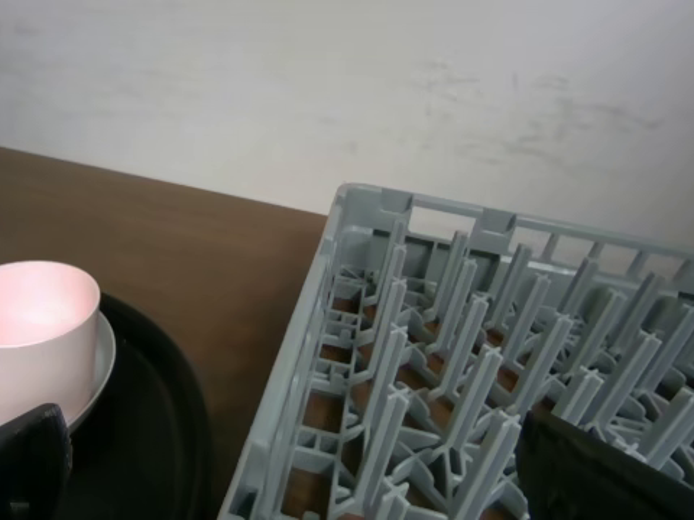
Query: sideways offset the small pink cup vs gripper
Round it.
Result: 16 cm left
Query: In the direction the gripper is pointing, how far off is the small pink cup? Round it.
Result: about 17 cm
